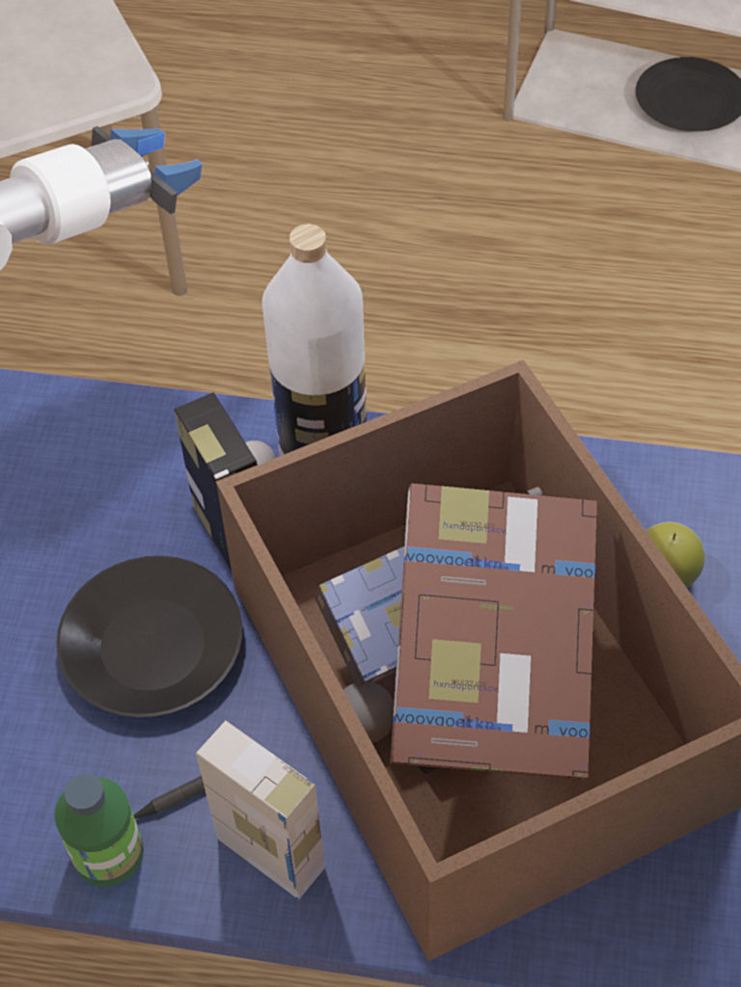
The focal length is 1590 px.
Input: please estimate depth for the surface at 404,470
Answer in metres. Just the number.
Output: 1.46
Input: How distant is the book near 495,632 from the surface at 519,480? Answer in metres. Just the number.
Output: 0.28
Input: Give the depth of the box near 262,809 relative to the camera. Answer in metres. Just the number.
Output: 1.21
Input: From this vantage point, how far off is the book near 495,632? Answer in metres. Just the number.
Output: 1.28
